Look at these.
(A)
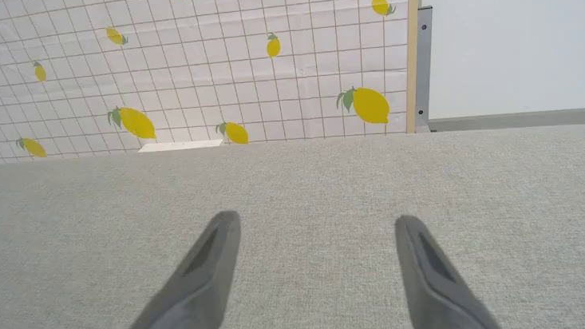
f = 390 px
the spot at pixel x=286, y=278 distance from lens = 0.233 metres
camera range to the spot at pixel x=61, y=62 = 0.887 metres
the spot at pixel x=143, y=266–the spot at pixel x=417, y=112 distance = 0.826 metres
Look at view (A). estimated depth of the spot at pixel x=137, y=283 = 0.246 metres
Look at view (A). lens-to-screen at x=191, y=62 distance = 0.839 metres
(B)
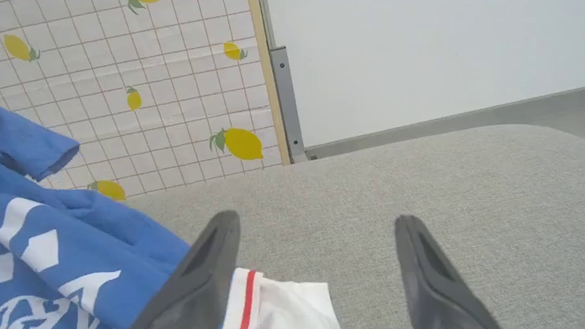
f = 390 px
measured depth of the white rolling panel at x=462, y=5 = 0.948 metres
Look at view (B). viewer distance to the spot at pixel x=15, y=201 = 0.231 metres
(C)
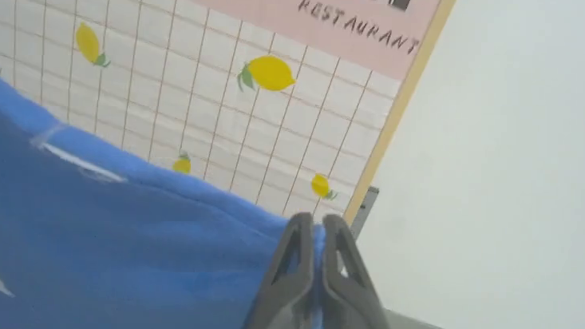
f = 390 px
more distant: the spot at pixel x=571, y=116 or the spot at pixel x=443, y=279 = the spot at pixel x=443, y=279
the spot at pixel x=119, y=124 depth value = 0.568 metres
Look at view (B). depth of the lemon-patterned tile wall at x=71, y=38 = 0.730 metres
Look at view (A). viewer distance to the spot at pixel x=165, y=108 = 0.905 metres
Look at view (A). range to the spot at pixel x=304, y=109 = 0.853 metres
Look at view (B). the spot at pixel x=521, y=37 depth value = 0.999 metres
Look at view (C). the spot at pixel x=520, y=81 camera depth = 0.602 metres
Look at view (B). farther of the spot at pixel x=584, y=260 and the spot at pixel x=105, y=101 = the spot at pixel x=105, y=101
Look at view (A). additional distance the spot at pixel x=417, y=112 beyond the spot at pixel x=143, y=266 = 0.694 metres
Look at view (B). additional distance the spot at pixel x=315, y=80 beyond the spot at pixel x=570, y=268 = 0.748 metres
